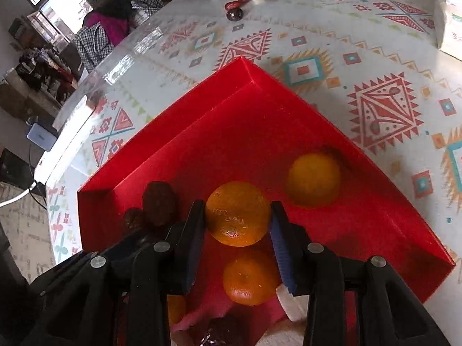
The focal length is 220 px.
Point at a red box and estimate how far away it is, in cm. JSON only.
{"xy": [202, 122], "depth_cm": 20.9}
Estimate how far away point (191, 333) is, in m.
0.115
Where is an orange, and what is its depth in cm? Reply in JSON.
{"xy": [238, 213], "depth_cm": 9.9}
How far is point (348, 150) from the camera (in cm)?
11.8
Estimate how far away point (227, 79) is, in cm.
19.9
